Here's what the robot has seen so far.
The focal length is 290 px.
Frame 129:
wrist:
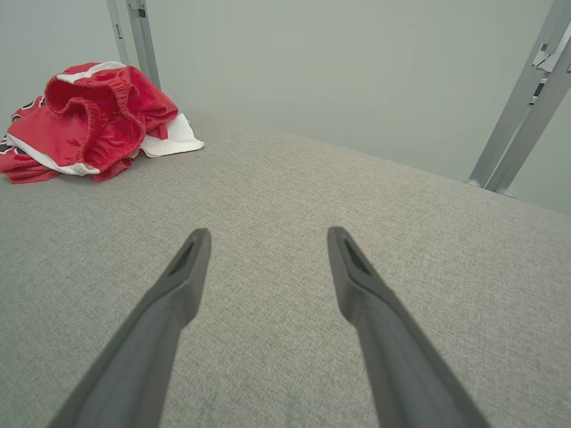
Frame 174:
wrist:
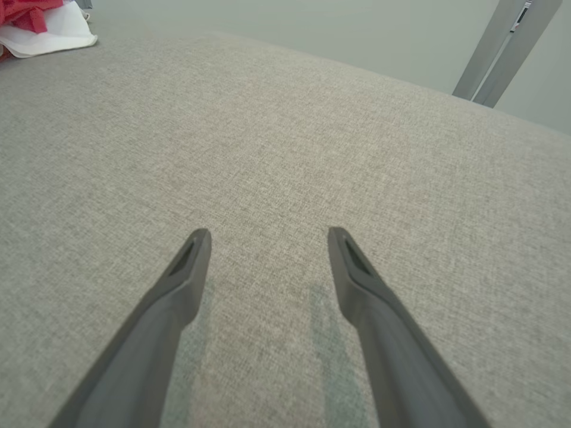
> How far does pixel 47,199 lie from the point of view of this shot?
14.4 cm.
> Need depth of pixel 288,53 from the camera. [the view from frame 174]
31.1 cm.
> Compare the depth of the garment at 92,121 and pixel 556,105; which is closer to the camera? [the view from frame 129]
The garment at 92,121.
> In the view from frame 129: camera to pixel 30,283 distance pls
22.5 cm.
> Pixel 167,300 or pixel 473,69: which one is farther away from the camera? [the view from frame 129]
Pixel 473,69.
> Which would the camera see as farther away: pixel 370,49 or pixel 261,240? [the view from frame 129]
Pixel 370,49.
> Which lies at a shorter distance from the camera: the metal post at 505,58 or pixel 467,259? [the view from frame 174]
Pixel 467,259.
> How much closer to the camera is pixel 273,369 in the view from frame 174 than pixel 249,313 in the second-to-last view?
10.5 cm.
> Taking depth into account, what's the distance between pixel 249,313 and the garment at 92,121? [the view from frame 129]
28.6 cm.
